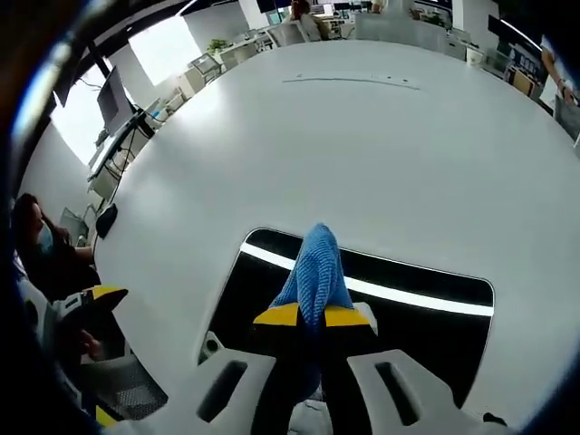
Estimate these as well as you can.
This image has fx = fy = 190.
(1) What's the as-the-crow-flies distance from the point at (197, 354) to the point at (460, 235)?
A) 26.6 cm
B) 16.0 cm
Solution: A) 26.6 cm
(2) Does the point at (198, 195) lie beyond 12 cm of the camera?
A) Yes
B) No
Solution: A) Yes
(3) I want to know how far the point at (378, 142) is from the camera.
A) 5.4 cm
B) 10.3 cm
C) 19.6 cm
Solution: C) 19.6 cm
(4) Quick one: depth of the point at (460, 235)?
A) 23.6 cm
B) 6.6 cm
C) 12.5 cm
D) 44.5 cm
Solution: C) 12.5 cm
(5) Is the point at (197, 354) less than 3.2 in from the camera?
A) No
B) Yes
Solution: A) No
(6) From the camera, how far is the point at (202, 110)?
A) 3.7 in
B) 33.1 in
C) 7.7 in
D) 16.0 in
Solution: D) 16.0 in
